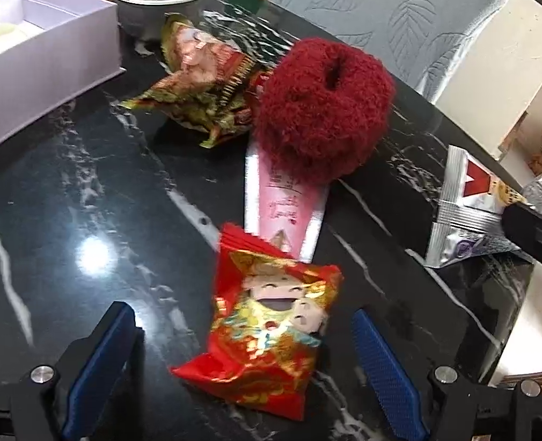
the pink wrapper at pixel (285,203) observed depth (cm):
16
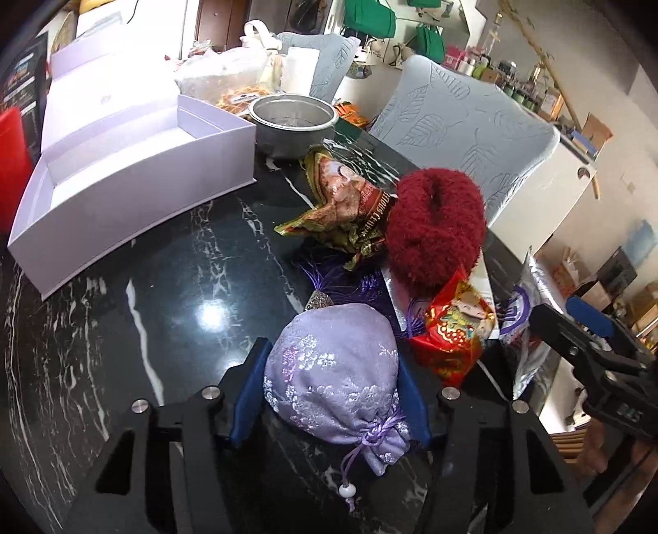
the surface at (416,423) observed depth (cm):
7
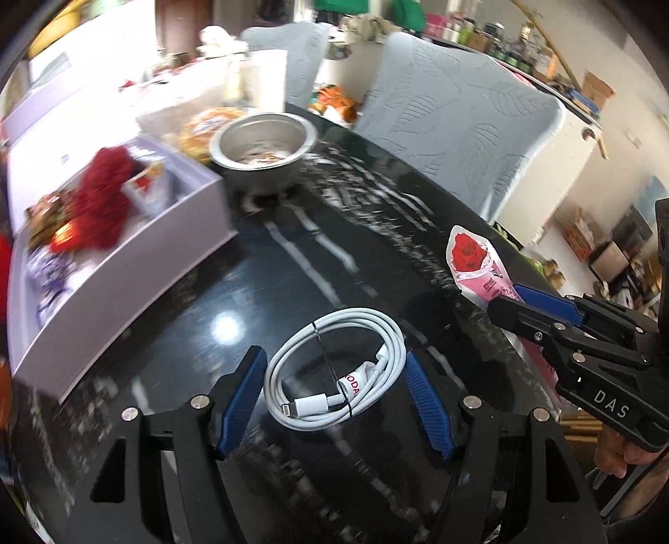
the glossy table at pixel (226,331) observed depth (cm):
16
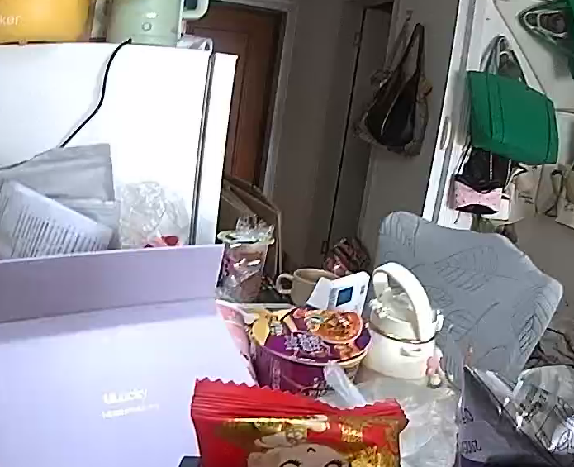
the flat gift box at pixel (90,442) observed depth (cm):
32
